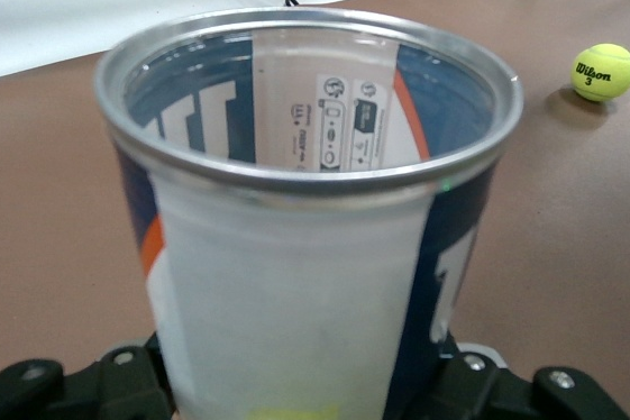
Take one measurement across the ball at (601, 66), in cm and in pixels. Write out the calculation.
Real size ~ 6.3 cm
Edges: (595, 46), (612, 97)
Apparent size = sqrt((612 - 595)**2 + (97 - 46)**2) = 54 px
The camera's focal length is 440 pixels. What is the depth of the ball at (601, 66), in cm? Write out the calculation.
Distance from the camera = focal length * real size / apparent size = 440 * 6.3 / 54 = 51.3 cm
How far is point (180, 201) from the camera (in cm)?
7.4
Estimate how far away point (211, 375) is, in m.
0.10
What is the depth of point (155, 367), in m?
0.12
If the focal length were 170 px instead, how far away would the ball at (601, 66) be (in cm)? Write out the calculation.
Distance from the camera = focal length * real size / apparent size = 170 * 6.3 / 54 = 19.8 cm
